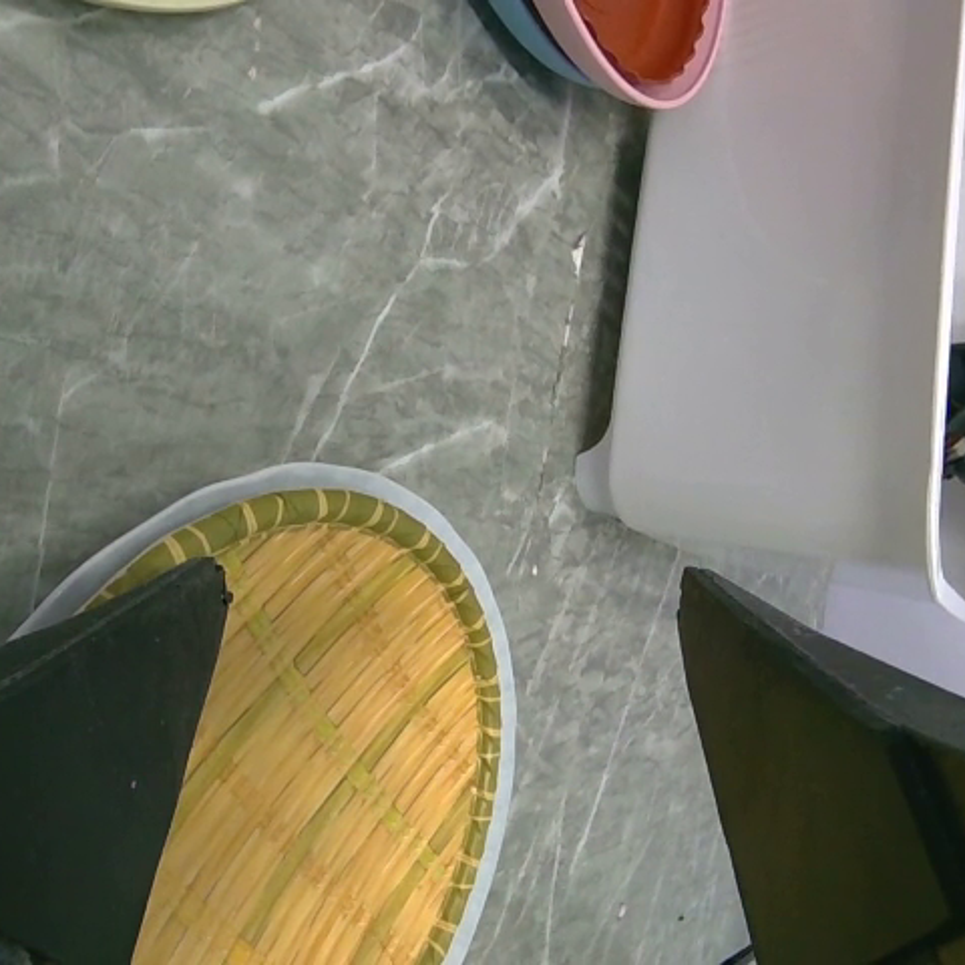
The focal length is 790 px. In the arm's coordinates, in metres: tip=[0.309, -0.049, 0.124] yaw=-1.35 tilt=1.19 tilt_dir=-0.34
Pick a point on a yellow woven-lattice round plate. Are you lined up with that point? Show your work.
Yellow woven-lattice round plate: at (330, 825)
Where the gripper would land if it went straight down: (247, 563)
Offset right in the picture ≈ 0.041 m
Offset up in the picture ≈ -0.080 m
Picture right, in the arm's axes = (cos(yaw), sin(yaw)) = (cos(-1.35), sin(-1.35)) = (0.219, -0.976)
Picture up, in the arm's axes = (-sin(yaw), cos(yaw)) = (0.976, 0.219)
Move = offset right × picture right + offset up × picture up = 0.041 × (0.219, -0.976) + (-0.080) × (0.976, 0.219) = (-0.069, -0.058) m
New position = tip + move = (0.309, -0.049) + (-0.069, -0.058) = (0.240, -0.107) m
Length of the move = √((-0.069)² + (-0.058)²) = 0.090 m
Lined up (within 0.02 m)? 0.090 ≥ 0.02, so no
